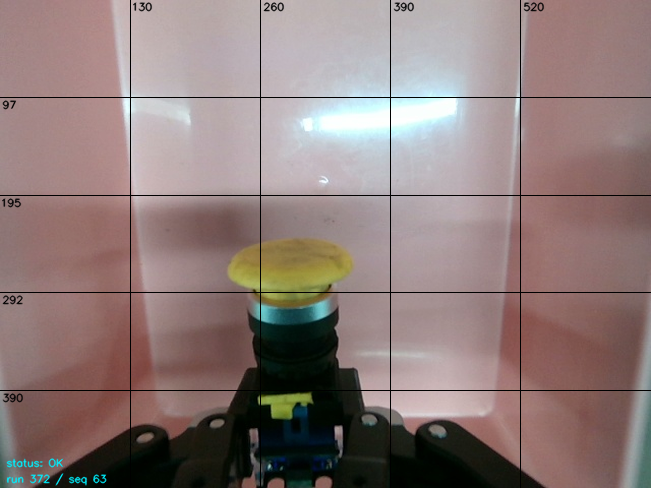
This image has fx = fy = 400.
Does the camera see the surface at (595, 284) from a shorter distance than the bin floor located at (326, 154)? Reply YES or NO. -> YES.
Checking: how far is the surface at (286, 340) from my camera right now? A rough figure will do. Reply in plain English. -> I'd estimate 5 inches.
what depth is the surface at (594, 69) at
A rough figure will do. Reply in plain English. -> Around 6 inches.
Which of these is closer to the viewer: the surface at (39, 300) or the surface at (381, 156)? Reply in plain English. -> That would be the surface at (39, 300).
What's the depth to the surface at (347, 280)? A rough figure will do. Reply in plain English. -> It's 9 inches away.
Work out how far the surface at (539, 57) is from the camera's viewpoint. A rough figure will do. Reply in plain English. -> About 8 inches.
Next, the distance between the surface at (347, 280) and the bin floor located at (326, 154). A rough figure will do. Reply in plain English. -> About 3 inches, straight-line.
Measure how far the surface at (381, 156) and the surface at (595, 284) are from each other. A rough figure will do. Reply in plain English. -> Just about 5 inches.
